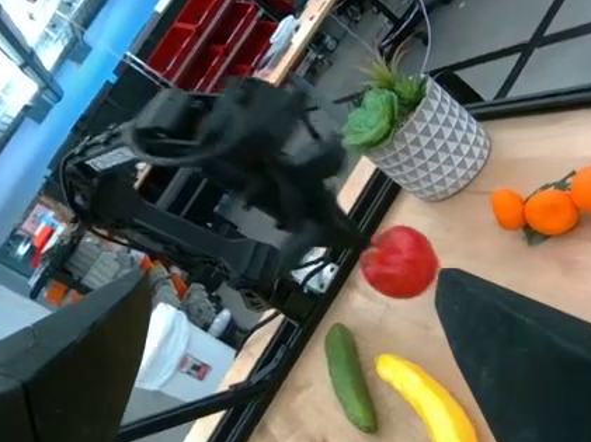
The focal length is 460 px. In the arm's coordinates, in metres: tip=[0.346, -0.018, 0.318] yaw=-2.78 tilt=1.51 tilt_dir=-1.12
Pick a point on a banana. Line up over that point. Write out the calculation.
Banana: pixel (451, 430)
Where the gripper would land: right of the picture
Error right in the picture ≈ -0.132 m
Error up in the picture ≈ 0.172 m
Picture right, in the arm's axes = (cos(yaw), sin(yaw)) = (cos(-2.78), sin(-2.78)) = (-0.935, -0.354)
Picture up, in the arm's axes = (-sin(yaw), cos(yaw)) = (0.354, -0.935)
Move = error right × picture right + error up × picture up = -0.132 × (-0.935, -0.354) + 0.172 × (0.354, -0.935) = (0.184, -0.114) m
Target = tip + move = (0.346, -0.018) + (0.184, -0.114) = (0.530, -0.132) m
Distance to move = √(0.184² + (-0.114)²) = 0.216 m
Already lined up (within 0.02 m)? 0.216 ≥ 0.02, so no
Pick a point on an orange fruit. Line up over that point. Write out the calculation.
Orange fruit: pixel (550, 211)
Where the gripper would land: right of the picture
Error right in the picture ≈ 0.056 m (measured in the arm's xy plane; from this camera angle, the point appears left of the landing spot)
Error up in the picture ≈ 0.290 m
Picture right, in the arm's axes = (cos(yaw), sin(yaw)) = (cos(-2.78), sin(-2.78)) = (-0.935, -0.354)
Picture up, in the arm's axes = (-sin(yaw), cos(yaw)) = (0.354, -0.935)
Move = error right × picture right + error up × picture up = 0.056 × (-0.935, -0.354) + 0.290 × (0.354, -0.935) = (0.050, -0.291) m
Target = tip + move = (0.346, -0.018) + (0.050, -0.291) = (0.396, -0.309) m
Distance to move = √(0.050² + (-0.291)²) = 0.295 m
Already lined up (within 0.02 m)? 0.295 ≥ 0.02, so no
